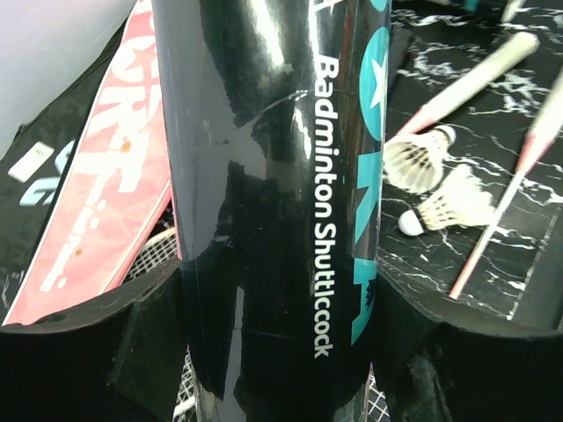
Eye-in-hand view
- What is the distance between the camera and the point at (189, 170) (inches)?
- It's roughly 3.6 in from the lens.
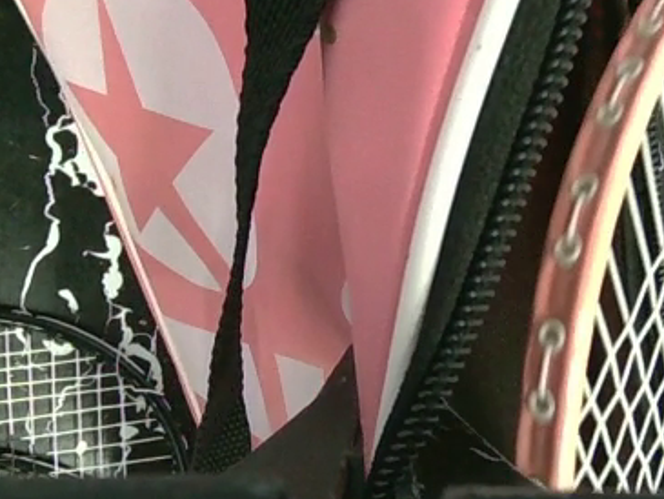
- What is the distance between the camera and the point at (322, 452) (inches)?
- It's roughly 3.4 in from the lens.
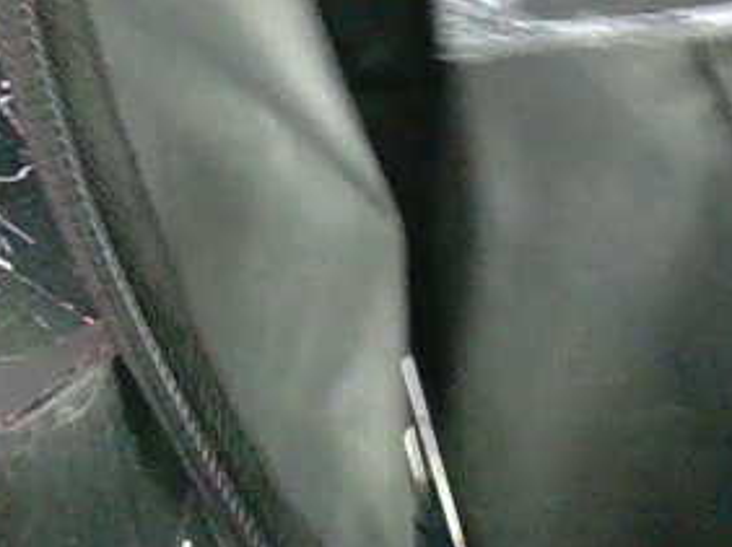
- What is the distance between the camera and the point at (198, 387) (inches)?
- It's roughly 5.1 in from the lens.
